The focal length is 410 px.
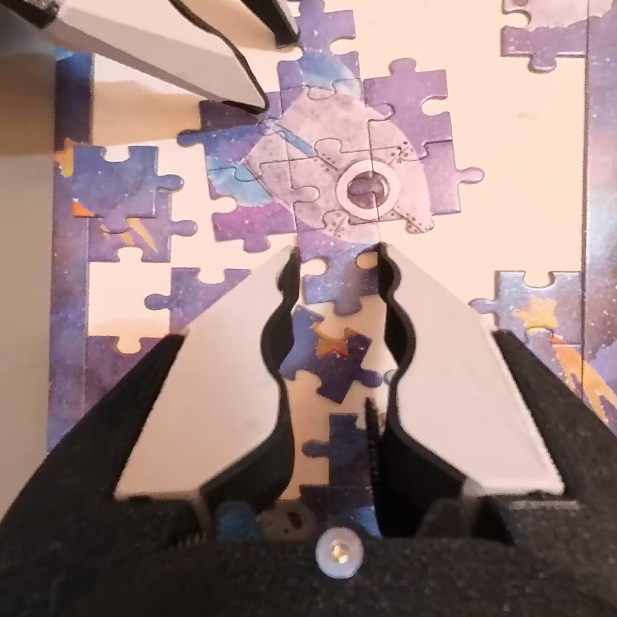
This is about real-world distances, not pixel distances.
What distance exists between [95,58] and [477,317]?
171 millimetres

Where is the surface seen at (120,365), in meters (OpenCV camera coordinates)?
(-0.071, 0.021, 0.166)

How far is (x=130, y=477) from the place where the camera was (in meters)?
0.068

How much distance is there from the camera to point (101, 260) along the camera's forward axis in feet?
0.542

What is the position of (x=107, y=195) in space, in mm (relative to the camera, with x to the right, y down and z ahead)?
(-76, -44, 163)

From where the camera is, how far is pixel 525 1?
0.141 metres

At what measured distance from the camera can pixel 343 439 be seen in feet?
0.513

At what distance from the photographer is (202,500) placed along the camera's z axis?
0.066m

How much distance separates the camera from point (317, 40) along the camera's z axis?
151 mm

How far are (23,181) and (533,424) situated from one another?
192 millimetres

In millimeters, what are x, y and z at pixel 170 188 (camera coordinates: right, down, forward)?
(-52, -47, 161)

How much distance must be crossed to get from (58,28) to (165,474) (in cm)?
10.9

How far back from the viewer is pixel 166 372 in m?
0.087

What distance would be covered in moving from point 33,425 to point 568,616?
7.26 inches

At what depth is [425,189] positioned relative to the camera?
0.149m

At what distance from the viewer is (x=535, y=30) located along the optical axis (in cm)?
14.1
